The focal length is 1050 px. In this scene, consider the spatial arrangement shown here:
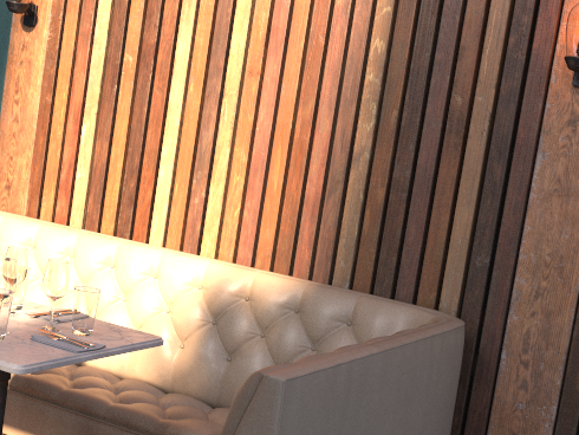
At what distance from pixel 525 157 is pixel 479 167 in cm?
18

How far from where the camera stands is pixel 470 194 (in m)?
4.19

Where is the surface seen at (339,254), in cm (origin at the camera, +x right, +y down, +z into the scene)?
(21, 16, 445)

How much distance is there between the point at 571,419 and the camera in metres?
4.01

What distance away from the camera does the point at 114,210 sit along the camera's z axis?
4988 millimetres

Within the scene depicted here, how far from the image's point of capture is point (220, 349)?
4.40 metres

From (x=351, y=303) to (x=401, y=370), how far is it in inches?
35.7

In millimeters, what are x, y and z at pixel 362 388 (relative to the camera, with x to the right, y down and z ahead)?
(213, 503, 3075)

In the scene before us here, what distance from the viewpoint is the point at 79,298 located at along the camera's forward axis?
11.6ft

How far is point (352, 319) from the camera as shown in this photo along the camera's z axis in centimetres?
421

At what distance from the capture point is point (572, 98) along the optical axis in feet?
13.2

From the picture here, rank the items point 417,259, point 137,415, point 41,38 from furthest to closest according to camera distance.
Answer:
point 41,38 → point 417,259 → point 137,415

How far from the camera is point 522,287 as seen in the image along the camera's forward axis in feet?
13.5

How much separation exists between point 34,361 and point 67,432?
1.09m

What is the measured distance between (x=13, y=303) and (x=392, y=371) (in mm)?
1435

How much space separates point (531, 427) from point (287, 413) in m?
1.75

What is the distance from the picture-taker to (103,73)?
5.03m

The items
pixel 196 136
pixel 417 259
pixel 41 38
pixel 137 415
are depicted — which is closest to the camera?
pixel 137 415

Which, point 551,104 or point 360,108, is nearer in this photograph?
point 551,104

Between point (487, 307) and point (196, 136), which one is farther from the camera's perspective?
point (196, 136)

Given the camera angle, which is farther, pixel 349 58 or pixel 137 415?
pixel 349 58

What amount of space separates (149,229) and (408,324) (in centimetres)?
144

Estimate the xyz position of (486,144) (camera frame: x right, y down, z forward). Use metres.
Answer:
(0.78, -0.29, 4.17)
